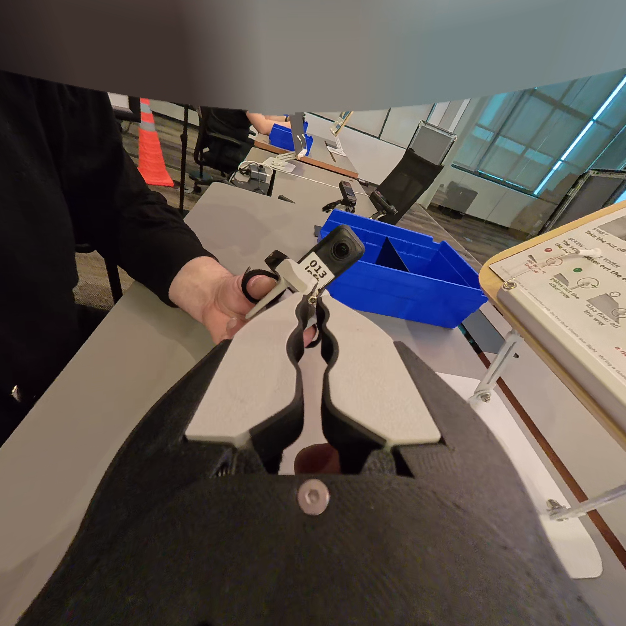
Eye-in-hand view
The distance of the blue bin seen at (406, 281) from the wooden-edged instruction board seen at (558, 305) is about 19.6cm.
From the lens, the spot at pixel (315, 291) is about 17.7cm away.
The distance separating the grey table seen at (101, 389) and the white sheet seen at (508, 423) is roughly 49.7cm.
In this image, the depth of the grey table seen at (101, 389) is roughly 25.1cm.
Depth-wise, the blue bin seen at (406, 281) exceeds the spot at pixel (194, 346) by 10.6cm.
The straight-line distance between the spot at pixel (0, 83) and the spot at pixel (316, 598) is 34.4cm.
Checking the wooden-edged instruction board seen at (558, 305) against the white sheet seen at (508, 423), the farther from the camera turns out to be the white sheet.
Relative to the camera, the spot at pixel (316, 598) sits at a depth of 3.9cm.
